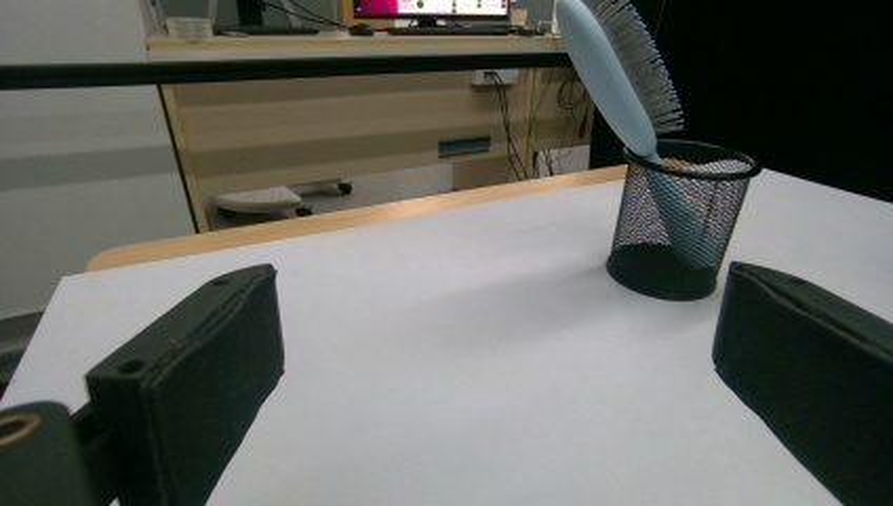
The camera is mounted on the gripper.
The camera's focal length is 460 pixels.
the cup at [683, 192] longest visible dimension: 12.5 cm.
the cup at [683, 192] camera distance: 29.8 cm.
